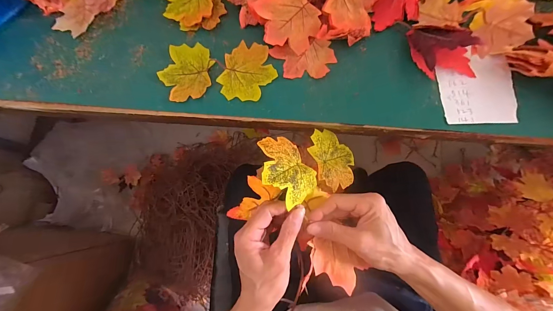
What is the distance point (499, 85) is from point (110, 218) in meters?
1.221

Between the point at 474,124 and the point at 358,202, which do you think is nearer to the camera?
the point at 358,202

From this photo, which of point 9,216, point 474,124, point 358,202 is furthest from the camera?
point 9,216

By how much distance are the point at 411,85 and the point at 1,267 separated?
2.676ft

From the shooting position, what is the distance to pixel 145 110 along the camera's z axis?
0.380 meters

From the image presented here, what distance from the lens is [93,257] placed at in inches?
28.37

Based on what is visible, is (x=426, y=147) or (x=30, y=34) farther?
(x=426, y=147)

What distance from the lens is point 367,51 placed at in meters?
0.371

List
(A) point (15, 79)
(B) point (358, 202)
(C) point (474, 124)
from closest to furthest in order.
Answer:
1. (B) point (358, 202)
2. (C) point (474, 124)
3. (A) point (15, 79)

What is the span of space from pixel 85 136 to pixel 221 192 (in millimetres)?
616

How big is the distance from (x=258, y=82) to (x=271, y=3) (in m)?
0.108

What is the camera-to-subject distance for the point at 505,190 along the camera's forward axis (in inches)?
26.19

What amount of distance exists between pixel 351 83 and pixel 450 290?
0.282m

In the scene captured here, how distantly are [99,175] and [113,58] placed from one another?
744mm

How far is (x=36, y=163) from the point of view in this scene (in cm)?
94.5

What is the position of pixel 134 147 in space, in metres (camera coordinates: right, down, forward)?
(-0.603, -0.032, 1.056)

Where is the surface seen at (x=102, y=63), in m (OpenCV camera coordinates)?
(-0.284, -0.152, 0.409)

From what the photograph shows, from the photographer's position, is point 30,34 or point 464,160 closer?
point 30,34

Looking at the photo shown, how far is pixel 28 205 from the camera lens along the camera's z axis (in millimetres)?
911

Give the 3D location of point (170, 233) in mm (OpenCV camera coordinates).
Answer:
(-375, 277, 883)

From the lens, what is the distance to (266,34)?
1.179 feet

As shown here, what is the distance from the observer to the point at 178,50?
38.7 cm

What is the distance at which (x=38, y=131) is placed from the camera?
3.166 feet
